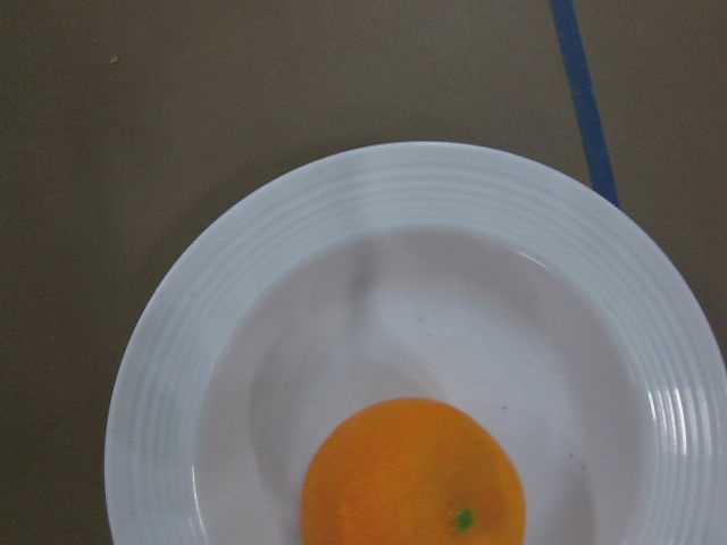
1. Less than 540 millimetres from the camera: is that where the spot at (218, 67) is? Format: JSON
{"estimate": true}
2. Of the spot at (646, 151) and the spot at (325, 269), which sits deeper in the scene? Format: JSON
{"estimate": "spot at (646, 151)"}
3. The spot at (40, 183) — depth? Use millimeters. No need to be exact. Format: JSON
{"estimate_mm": 221}
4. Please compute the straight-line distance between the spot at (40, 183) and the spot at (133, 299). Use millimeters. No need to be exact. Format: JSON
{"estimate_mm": 63}
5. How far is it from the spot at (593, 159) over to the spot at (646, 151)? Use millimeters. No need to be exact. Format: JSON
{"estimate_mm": 24}
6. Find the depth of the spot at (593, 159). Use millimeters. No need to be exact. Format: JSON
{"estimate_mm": 227}
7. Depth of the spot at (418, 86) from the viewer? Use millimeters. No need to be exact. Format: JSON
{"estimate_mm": 226}
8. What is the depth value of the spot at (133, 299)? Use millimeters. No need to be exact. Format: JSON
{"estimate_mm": 220}
